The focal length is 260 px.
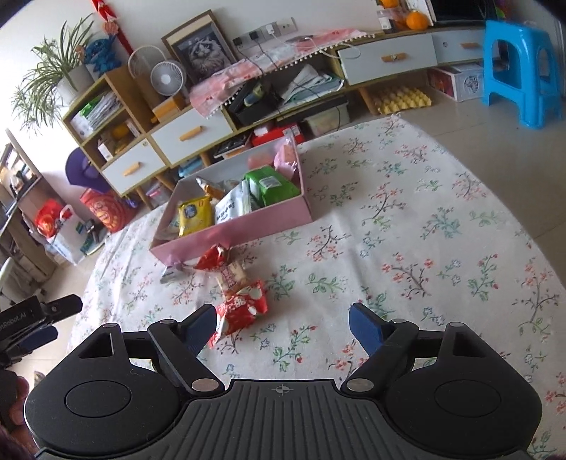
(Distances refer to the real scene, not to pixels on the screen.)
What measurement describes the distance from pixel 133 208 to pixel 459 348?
175.2 centimetres

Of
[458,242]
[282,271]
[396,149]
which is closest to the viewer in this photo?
[458,242]

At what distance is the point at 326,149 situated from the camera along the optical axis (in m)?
0.45

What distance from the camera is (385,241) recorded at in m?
0.27

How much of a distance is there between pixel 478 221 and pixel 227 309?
0.943 feet

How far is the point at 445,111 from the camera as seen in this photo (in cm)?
94.1

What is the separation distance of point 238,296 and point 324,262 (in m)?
0.10

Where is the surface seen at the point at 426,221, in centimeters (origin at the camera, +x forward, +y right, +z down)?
(26.4, 15.9, -2.5)

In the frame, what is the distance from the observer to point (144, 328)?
33.0 centimetres

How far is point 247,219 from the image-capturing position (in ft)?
1.09

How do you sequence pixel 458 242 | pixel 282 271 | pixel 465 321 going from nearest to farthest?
pixel 465 321
pixel 458 242
pixel 282 271

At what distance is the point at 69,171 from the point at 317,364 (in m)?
1.61

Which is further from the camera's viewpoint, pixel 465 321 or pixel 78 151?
pixel 78 151

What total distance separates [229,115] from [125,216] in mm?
932

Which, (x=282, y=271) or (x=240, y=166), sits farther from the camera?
(x=240, y=166)

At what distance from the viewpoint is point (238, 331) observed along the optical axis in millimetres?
272

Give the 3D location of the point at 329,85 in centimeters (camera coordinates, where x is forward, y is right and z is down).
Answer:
(95.0, 19.2, -66.5)

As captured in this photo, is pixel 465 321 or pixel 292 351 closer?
pixel 465 321

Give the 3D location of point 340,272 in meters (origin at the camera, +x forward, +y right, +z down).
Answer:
(0.272, 0.059, 0.030)

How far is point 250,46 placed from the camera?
100.6 centimetres

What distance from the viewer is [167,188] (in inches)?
52.93

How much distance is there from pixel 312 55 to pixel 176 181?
37.49 inches

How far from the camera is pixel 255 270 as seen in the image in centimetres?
32.2
